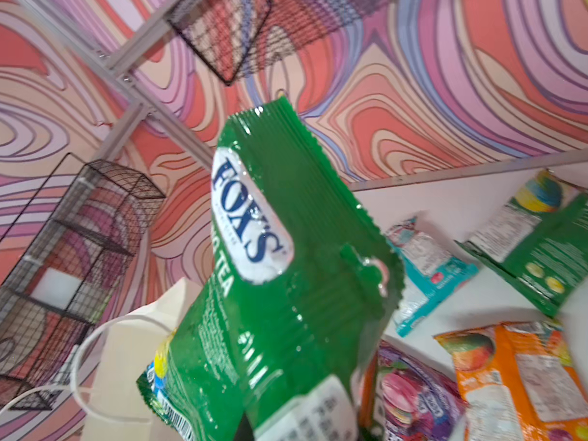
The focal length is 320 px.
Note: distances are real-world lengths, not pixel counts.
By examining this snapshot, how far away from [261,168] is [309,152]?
14mm

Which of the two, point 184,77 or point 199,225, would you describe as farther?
point 199,225

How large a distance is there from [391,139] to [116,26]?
1.851 feet

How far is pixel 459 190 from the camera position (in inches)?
21.66

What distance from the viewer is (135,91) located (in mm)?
711

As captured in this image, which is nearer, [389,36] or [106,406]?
[106,406]

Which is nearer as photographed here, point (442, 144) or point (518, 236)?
point (518, 236)

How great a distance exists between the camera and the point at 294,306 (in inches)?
2.79

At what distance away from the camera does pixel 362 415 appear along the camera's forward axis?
2.91 inches

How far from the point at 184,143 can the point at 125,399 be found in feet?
1.847

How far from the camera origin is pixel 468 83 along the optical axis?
1.533 ft

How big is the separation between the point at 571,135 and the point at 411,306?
33.5 centimetres

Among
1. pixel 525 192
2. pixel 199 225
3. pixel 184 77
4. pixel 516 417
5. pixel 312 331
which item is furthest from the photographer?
pixel 199 225

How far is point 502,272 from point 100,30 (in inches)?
31.62

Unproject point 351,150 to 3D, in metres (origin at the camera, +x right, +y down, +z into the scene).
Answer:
(0.119, -0.135, 0.663)

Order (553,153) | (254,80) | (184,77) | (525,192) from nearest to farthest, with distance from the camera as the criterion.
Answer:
(525,192) < (553,153) < (254,80) < (184,77)

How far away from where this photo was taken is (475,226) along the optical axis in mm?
500

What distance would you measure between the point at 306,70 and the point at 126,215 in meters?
0.475

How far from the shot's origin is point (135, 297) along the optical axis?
0.723 meters

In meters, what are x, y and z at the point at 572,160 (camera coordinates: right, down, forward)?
(0.412, -0.084, 0.476)

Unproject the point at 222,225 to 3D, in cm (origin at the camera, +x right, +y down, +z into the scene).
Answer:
(-1.9, 0.1, 8.6)

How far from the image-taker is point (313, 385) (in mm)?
66

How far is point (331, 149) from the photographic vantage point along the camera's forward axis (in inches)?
26.85
